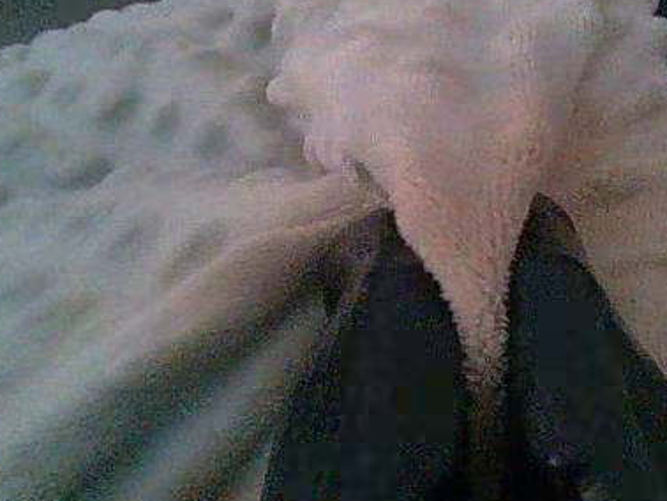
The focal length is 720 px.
camera range to the spot at pixel <154, 408> - 8 centimeters
the spot at pixel <417, 246> depth - 7 centimeters
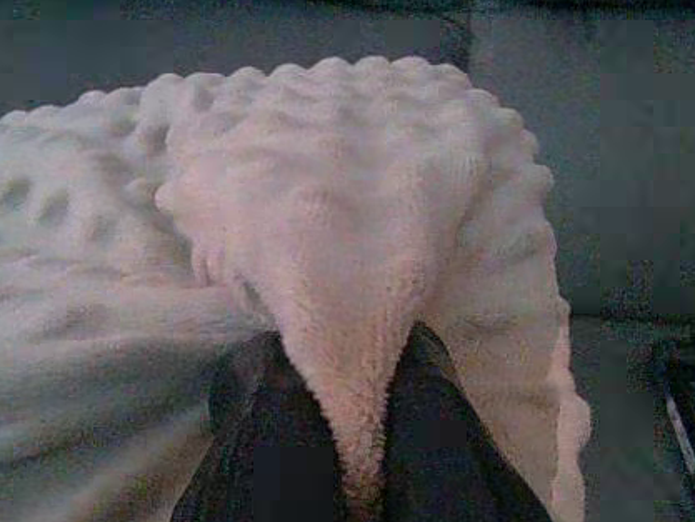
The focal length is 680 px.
camera range to the spot at pixel <134, 185> - 14 centimeters
the spot at pixel <482, 339> depth - 12 centimeters
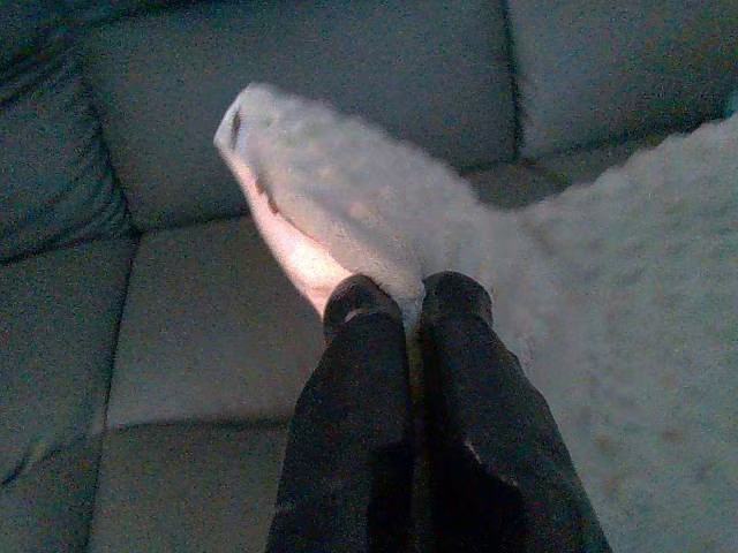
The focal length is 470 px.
camera range to the spot at pixel <110, 401> - 36 centimeters
the spot at pixel <82, 531> depth - 28 centimeters
